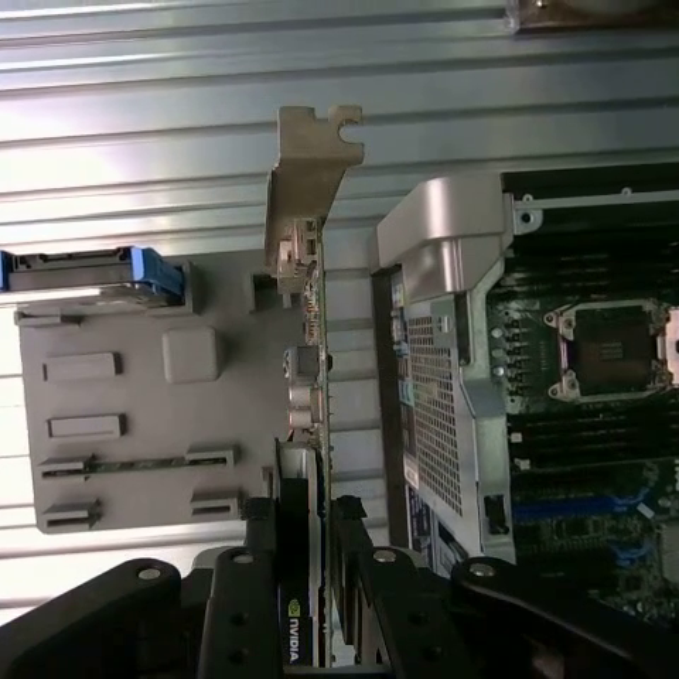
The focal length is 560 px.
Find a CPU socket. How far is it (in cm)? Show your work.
Position in the image: (611, 340)
Edge pixels: (559, 354), (665, 346)
Size in the image = √((665 − 559)² + (354 − 346)²) = 106 px
Physical size ≈ 8.2 cm
Depth = focal length × physical size ÷ size in the image = 560 × 8.2 ÷ 106 = 43.3 cm
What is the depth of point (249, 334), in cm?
43.3
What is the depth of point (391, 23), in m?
0.436
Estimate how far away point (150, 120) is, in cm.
43.4
